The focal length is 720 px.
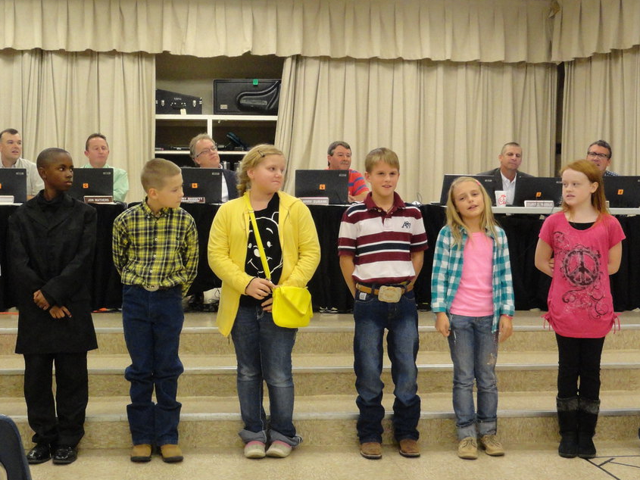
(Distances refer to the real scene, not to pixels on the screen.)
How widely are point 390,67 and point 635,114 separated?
2.41 m

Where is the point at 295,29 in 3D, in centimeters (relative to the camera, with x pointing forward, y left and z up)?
(732, 25, 215)

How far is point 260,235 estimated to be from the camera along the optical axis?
3049 mm

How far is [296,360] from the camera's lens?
401 cm

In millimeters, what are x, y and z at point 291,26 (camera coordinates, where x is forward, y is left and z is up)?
(7354, 296, 2188)

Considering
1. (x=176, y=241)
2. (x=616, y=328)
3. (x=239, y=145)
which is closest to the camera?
(x=176, y=241)

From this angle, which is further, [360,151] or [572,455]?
[360,151]

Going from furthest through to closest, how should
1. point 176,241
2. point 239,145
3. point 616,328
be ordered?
point 239,145 > point 616,328 > point 176,241

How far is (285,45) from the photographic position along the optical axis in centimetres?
735

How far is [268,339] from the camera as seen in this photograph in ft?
9.97

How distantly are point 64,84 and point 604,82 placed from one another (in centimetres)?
538

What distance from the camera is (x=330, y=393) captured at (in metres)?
3.76

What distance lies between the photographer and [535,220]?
4.85 metres

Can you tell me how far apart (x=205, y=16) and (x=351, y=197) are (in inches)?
120

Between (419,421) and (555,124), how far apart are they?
5.50 m

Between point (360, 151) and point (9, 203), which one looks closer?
point (9, 203)

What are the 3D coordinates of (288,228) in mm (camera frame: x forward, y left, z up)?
(3056, 136, 50)

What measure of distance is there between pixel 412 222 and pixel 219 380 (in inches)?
52.0

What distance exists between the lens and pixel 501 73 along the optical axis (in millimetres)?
7863

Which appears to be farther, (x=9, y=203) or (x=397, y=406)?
(x=9, y=203)

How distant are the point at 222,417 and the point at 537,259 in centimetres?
162

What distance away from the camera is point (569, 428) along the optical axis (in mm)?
3287

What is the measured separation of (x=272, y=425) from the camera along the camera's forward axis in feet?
10.4
